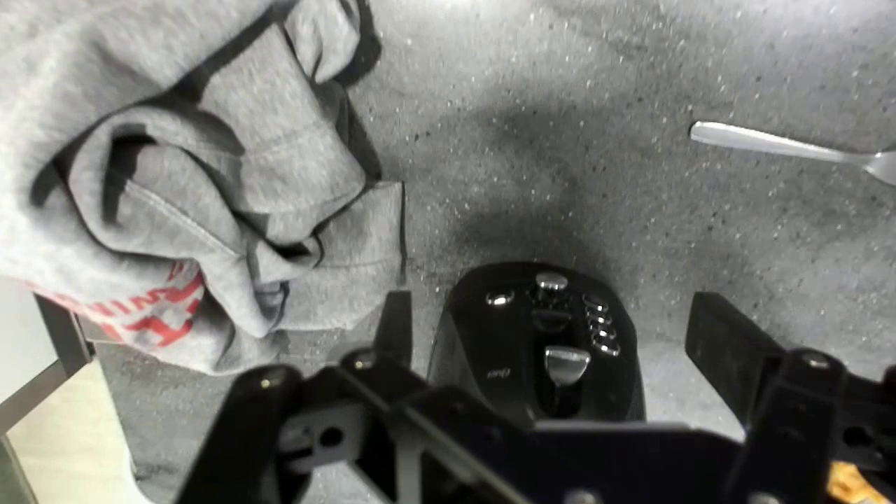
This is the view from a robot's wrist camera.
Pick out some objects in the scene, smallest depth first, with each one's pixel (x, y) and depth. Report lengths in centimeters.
gray sweatshirt: [179, 177]; 28.0 cm
black coffee machine: [535, 342]; 33.7 cm
silver metal spoon: [812, 150]; 38.0 cm

